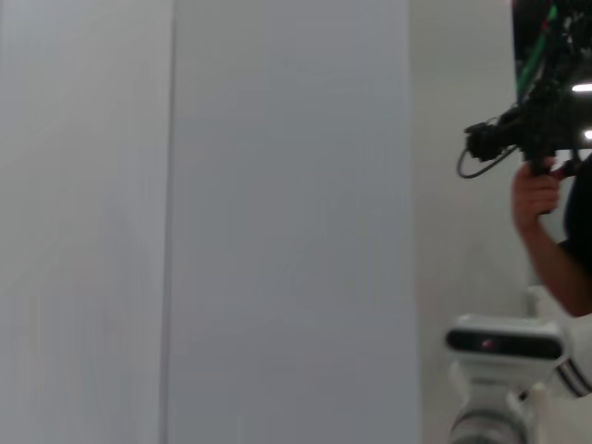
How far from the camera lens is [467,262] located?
124.2 centimetres

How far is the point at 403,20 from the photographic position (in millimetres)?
830

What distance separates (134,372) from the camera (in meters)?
0.724

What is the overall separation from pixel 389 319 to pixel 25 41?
55.0 cm

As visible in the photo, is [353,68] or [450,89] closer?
[353,68]

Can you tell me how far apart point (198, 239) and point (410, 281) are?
0.307 metres

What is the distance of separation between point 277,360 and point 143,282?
21.2 cm

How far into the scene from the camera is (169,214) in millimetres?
821

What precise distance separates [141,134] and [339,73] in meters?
0.299

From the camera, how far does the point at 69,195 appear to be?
60.6 centimetres

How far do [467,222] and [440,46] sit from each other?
0.424 metres

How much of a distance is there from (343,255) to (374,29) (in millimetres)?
338

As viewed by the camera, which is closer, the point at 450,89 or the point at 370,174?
the point at 370,174

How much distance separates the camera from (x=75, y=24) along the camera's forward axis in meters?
0.622

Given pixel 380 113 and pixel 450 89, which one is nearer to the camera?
pixel 380 113

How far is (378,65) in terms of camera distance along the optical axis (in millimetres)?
824

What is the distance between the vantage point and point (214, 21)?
854mm

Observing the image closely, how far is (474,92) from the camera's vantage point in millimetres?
1312

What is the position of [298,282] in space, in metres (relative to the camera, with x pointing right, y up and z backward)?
(0.012, -0.082, -0.795)

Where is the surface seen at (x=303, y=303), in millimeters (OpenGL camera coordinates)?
(20, -112, -790)

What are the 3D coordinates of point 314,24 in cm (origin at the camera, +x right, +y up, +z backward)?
(3.7, 29.7, -84.0)
